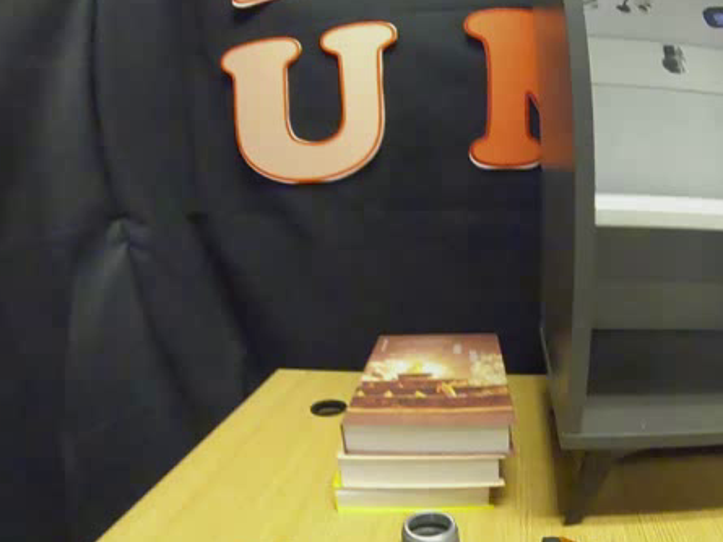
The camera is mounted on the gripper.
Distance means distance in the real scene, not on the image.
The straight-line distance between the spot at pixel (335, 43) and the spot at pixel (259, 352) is 69.2 cm.
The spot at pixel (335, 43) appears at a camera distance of 83.7 cm.
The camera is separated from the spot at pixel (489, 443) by 46.8 cm.
